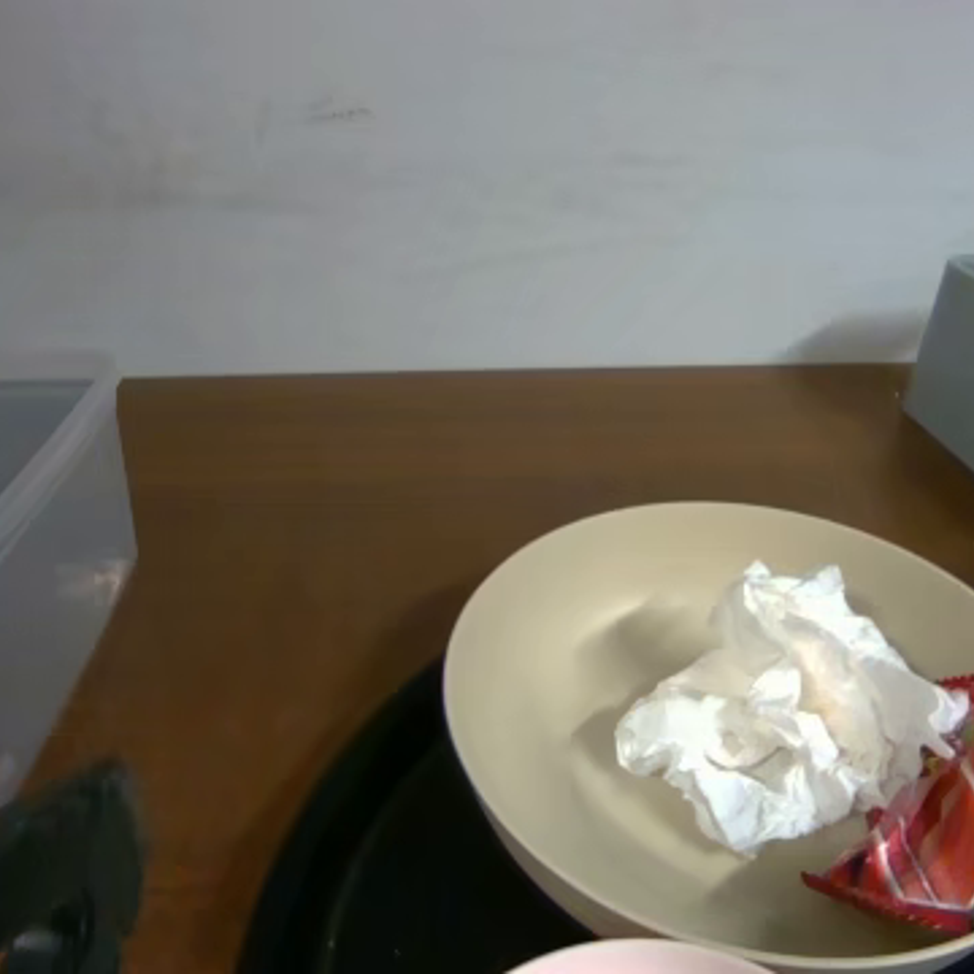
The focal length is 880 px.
What side-to-side motion aligns the claw with the small red wrapper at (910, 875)? Answer in a sentence.
Answer:
To be in line with the small red wrapper, the fingertips should slide 0.09 m to the right.
Work out how far the gripper fingertips are from the bowl at (585, 618). Answer in a sentence.
Answer:
The distance separating the bowl at (585, 618) from the fingertips is 0.25 m.
how much do i slide the jaws over and up or down so they're lined up on the shallow black tray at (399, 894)
Answer in a sentence.
Answer:
Aligning the claw with the shallow black tray in the end effector's frame takes 0.05 m to the left and 0.15 m down.
by how far is the small red wrapper above or below the gripper axis in the wrist cam image
Answer in a sentence.
Answer:
In the wrist camera image, the vertical offset of the small red wrapper from the gripper's pointing line is 0.13 m down.
Distance from the jaw tips to the shallow black tray along the approach axis? Answer in a sentence.
Answer:
Counting only the direction the gripper points, the shallow black tray is ahead of the jaw tips by 0.11 m.
